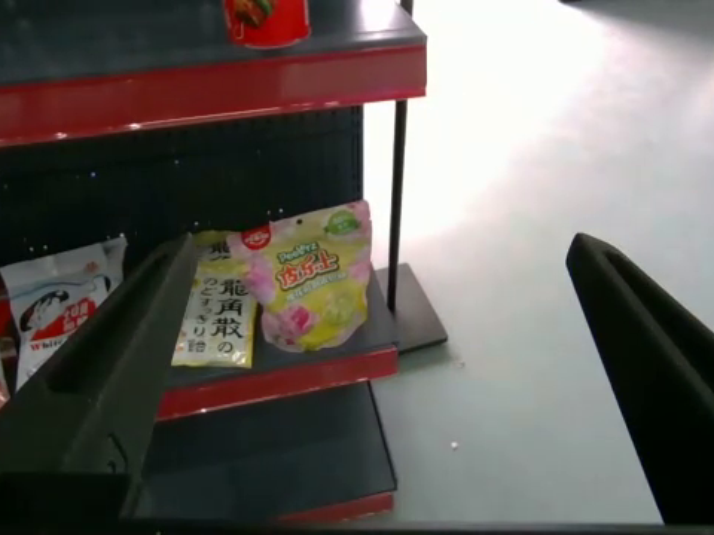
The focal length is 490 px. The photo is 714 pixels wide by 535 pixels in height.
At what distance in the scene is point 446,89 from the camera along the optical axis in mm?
2253

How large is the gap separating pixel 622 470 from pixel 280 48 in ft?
3.964

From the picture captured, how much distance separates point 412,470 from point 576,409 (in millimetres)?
453

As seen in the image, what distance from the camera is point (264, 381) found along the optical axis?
26.02 inches

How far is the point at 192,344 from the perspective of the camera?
2.162 feet

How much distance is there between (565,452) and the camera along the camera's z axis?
1.170 m

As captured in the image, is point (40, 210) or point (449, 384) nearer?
point (40, 210)

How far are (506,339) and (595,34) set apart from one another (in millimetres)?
2135

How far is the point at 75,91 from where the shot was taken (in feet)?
1.109

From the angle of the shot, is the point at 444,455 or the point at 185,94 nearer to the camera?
the point at 185,94

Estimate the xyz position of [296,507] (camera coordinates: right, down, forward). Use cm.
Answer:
(-11.4, 45.9, 92.7)

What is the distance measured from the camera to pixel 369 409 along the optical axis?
1.048 meters

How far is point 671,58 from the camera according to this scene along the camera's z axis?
2.518 meters

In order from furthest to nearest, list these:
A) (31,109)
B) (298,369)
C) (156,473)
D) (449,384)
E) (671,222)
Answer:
(671,222), (449,384), (156,473), (298,369), (31,109)

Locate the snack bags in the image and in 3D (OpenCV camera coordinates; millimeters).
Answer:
(307, 275), at (-62, 11, 609)

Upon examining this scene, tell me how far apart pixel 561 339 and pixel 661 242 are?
59.7 centimetres

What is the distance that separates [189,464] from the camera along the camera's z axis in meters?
0.967

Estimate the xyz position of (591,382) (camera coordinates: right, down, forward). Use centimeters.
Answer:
(61.3, 30.3, 129.4)
